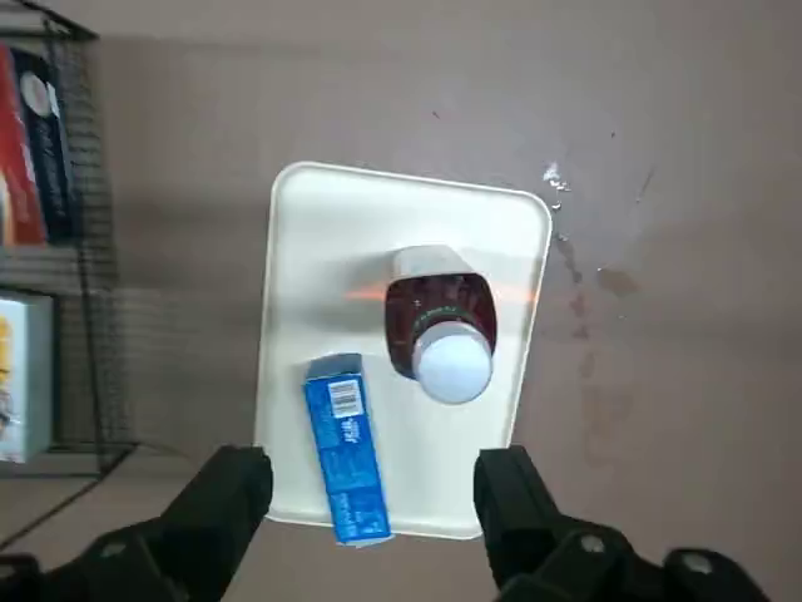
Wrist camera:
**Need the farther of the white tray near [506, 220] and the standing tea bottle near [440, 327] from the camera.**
the white tray

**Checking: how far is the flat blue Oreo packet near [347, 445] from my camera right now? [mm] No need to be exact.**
449 millimeters

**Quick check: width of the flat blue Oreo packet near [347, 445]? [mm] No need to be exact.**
54 millimeters

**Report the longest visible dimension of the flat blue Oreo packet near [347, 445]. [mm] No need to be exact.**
186 millimeters

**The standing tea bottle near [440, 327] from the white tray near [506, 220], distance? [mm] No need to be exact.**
251 millimeters

